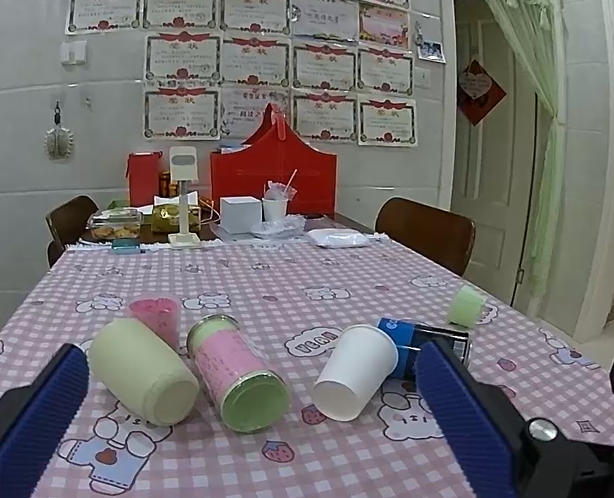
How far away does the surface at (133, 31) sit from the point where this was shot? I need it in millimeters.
1181 mm
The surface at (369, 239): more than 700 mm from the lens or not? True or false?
true
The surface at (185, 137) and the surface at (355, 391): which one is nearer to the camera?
the surface at (355, 391)
